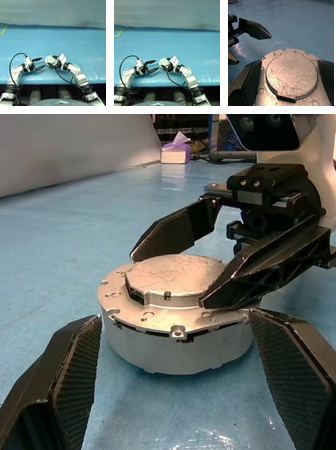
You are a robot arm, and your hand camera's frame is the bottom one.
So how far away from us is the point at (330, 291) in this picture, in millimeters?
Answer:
233
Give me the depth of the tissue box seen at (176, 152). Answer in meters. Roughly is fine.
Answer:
0.99
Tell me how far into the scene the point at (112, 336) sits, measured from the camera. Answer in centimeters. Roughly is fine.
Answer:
15
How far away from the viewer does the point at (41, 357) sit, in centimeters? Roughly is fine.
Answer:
7
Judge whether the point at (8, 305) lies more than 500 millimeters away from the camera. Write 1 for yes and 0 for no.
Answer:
0
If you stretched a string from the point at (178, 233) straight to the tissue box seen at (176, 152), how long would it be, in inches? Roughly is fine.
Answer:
36
